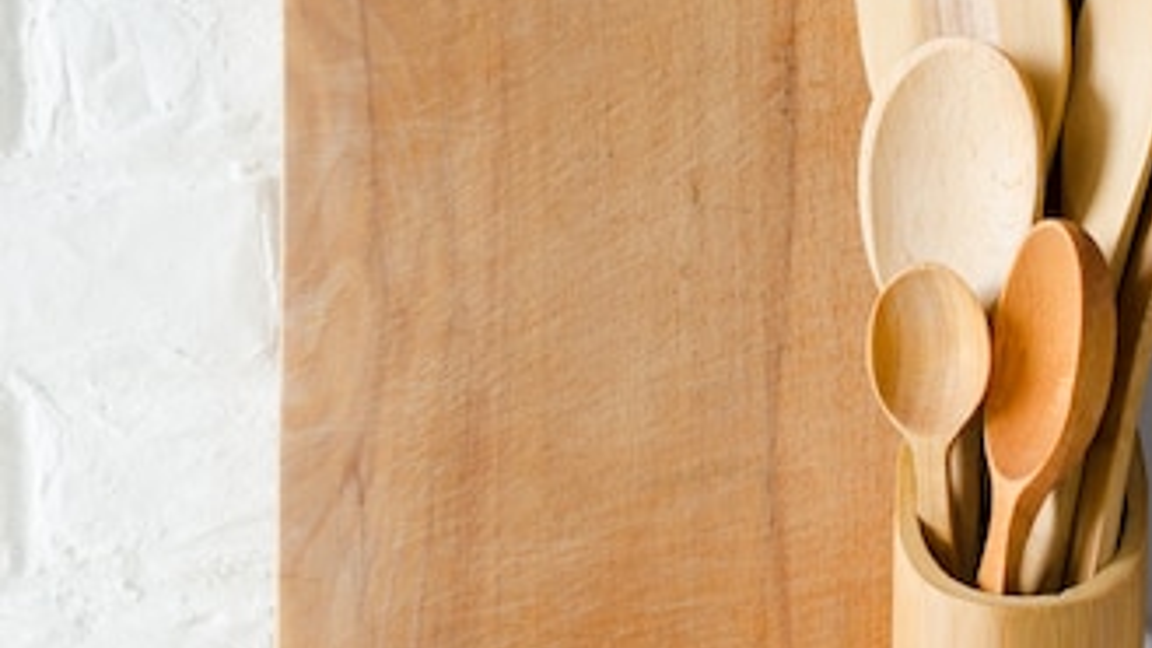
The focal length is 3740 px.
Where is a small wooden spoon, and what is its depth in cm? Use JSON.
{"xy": [1041, 383], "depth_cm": 105.8}
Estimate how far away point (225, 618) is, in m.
1.21
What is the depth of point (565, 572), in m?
1.17
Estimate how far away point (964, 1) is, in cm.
111.8
